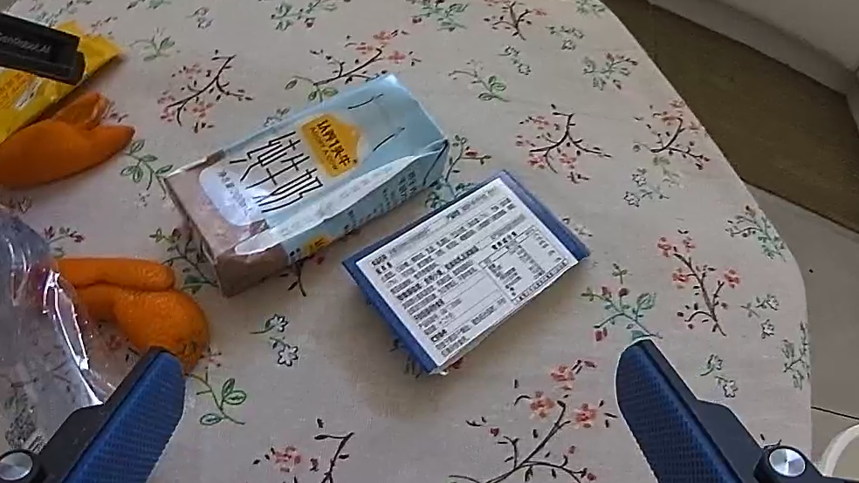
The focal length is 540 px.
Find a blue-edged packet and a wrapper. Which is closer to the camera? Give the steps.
Blue-edged packet: at (469, 268), depth ≈ 21.4 cm
Wrapper: at (10, 98), depth ≈ 26.2 cm
Comparison: 21.4 < 26.2
Closer to the camera: blue-edged packet
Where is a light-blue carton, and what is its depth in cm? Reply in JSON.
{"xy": [316, 176], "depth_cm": 22.8}
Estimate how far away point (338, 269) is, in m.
0.228
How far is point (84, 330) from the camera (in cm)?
16.1
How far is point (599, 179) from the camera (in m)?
0.271
